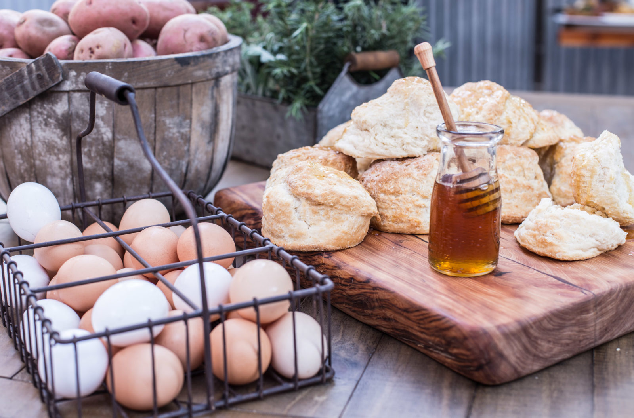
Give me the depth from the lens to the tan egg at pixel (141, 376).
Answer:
61.5 cm
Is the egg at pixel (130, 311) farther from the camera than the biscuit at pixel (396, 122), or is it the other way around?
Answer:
the biscuit
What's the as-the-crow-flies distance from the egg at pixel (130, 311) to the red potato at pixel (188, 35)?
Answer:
36.2 cm
